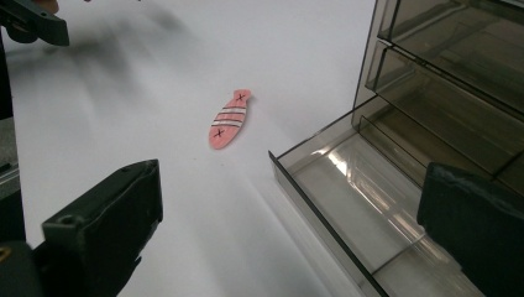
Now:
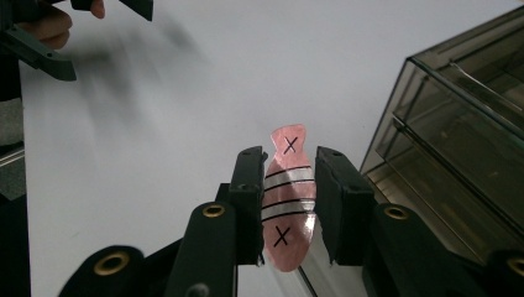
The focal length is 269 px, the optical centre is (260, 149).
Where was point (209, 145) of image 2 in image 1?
[207, 109]
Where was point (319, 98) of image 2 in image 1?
[309, 61]
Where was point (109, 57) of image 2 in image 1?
[101, 44]
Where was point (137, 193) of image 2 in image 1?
[138, 156]
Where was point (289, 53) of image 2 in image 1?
[277, 27]
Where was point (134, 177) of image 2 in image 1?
[134, 143]
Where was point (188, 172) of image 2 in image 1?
[188, 134]
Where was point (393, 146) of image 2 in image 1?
[383, 72]
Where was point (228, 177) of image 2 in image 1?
hidden
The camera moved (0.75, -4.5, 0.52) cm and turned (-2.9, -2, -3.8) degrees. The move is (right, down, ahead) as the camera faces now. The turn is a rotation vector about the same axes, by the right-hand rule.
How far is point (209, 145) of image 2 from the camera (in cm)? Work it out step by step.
In image 1: (207, 109)
Lens distortion: small
Corrected for the turn = (207, 109) rotated by (2.9, 2, 3.8) degrees = (219, 92)
Shift in y = 92 - 145 = -53 px
Pixels from centre = 92 - 149 = -57 px
Depth = (focal length · move down - pixels from centre · move ahead) / shift = (269 · (-4.5) - (-57) · 0.52) / (-53) = (-1210.5 - (-29.64)) / (-53) = -1180.86 / (-53) = 22.3 cm
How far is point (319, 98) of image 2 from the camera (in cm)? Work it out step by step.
In image 1: (309, 61)
Lens distortion: small
Corrected for the turn = (309, 61) rotated by (2.9, 2, 3.8) degrees = (326, 49)
Shift in y = 49 - 98 = -49 px
Pixels from centre = 49 - 149 = -100 px
Depth = (focal length · move down - pixels from centre · move ahead) / shift = (269 · (-4.5) - (-100) · 0.52) / (-49) = (-1210.5 - (-52)) / (-49) = -1158.5 / (-49) = 23.6 cm
